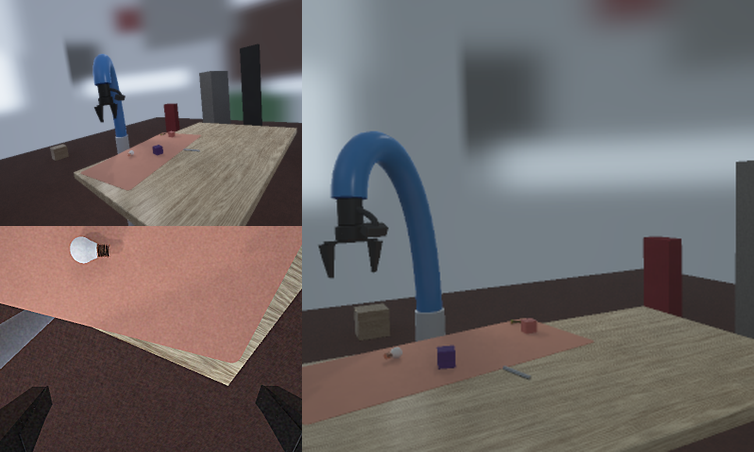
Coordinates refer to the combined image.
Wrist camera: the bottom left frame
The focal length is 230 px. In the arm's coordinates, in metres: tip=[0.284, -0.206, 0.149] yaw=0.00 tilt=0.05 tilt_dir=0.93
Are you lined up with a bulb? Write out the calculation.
Bulb: at (87, 250)
Where the gripper would land: (137, 305)
Offset right in the image ≈ -0.051 m
Offset up in the image ≈ 0.062 m
Image right, in the arm's axes = (cos(yaw), sin(yaw)) = (cos(0.00), sin(0.00)) = (1.000, 0.000)
Image up, in the arm's axes = (-sin(yaw), cos(yaw)) = (0.000, 1.000)
Move = offset right × image right + offset up × image up = -0.051 × (1.000, 0.000) + 0.062 × (0.000, 1.000) = (-0.051, 0.062) m
Goal = tip + move = (0.284, -0.206) + (-0.051, 0.062) = (0.233, -0.144) m
Distance to move = √((-0.051)² + 0.062²) = 0.080 m
Lined up (within 0.02 m)? 0.080 ≥ 0.02, so no
